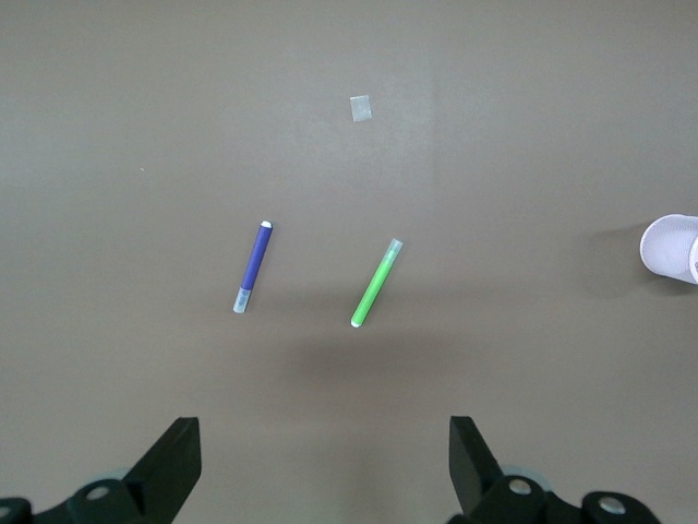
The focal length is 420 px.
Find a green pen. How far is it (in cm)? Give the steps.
Location: (376, 284)
Endpoints: (354, 327), (397, 240)
Apparent size = sqrt((397 - 354)**2 + (327 - 240)**2) = 97 px
Real size ~ 13.2 cm
Distance from the camera = focal length * real size / apparent size = 420 * 13.2 / 97 = 57.2 cm
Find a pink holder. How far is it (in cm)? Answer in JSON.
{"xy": [673, 249], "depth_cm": 50.5}
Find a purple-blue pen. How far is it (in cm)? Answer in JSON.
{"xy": [252, 268], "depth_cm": 57.4}
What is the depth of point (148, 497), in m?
0.12
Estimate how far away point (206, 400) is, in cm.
61.6
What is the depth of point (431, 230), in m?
0.56
